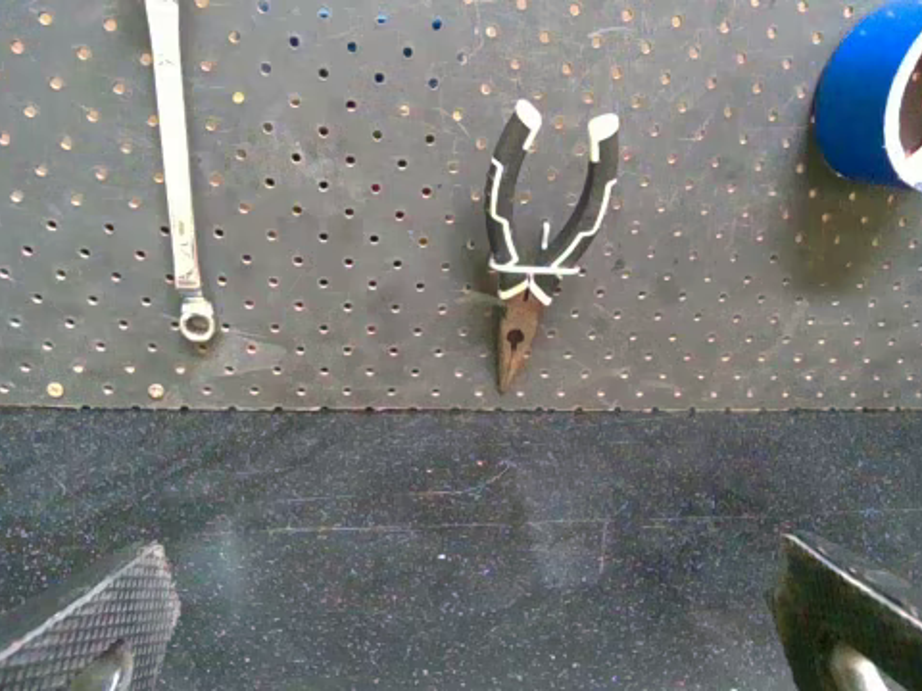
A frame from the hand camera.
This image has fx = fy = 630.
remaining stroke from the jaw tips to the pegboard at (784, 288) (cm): 29.4
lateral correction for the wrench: left
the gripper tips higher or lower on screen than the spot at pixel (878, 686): higher
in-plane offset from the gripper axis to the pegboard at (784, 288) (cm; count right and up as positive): (17.9, -6.2)
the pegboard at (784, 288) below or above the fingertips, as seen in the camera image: above
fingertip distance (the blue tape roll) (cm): 32.6
